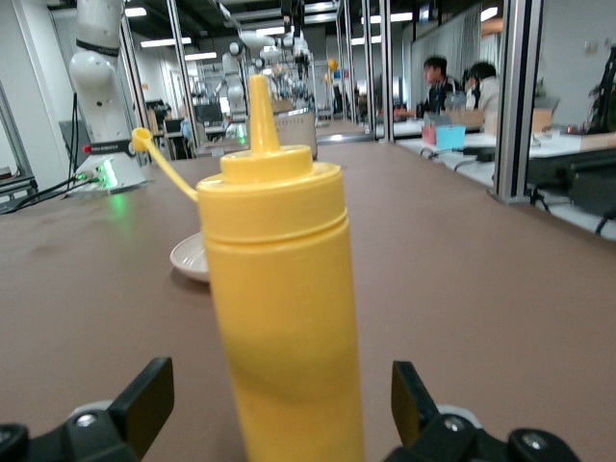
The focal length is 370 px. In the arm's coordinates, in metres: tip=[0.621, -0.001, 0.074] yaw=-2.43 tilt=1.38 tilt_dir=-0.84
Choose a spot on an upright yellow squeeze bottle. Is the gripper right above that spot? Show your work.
Upright yellow squeeze bottle: pixel (284, 319)
Spot straight below the gripper: (285, 368)
Error right in the picture ≈ 0.005 m
Error up in the picture ≈ -0.013 m (measured parallel to the ground, though from here the point appears above the landing spot)
Picture right, in the arm's axes = (cos(yaw), sin(yaw)) = (cos(-2.43), sin(-2.43)) = (-0.757, -0.653)
Picture up, in the arm's axes = (-sin(yaw), cos(yaw)) = (0.653, -0.757)
Move = error right × picture right + error up × picture up = 0.005 × (-0.757, -0.653) + (-0.013) × (0.653, -0.757) = (-0.012, 0.007) m
Target = tip + move = (0.621, -0.001) + (-0.012, 0.007) = (0.609, 0.006) m
Length of the move = √((-0.012)² + 0.007²) = 0.014 m
Lined up (within 0.02 m)? 0.014 < 0.02, so yes
